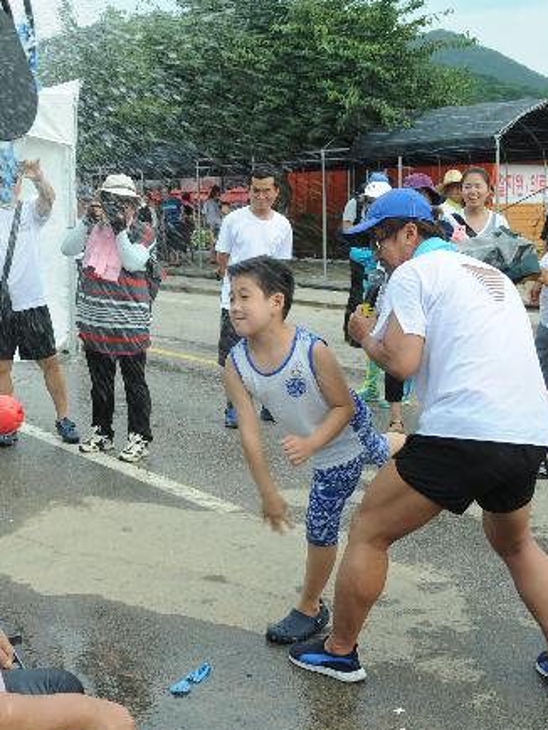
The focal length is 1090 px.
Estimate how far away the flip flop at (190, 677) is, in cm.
391.3
